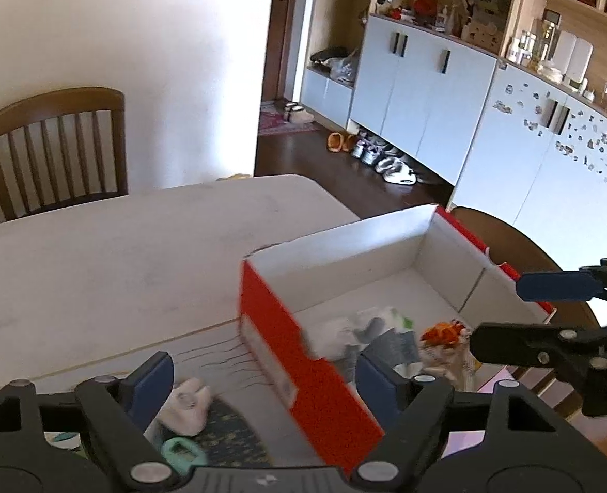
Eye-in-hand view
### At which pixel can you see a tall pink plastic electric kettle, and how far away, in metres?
No tall pink plastic electric kettle visible

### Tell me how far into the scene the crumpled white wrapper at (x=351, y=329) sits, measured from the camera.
0.368 metres

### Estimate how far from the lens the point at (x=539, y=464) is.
0.054 metres

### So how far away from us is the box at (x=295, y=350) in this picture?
0.304 metres

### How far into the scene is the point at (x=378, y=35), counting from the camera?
2.221 metres

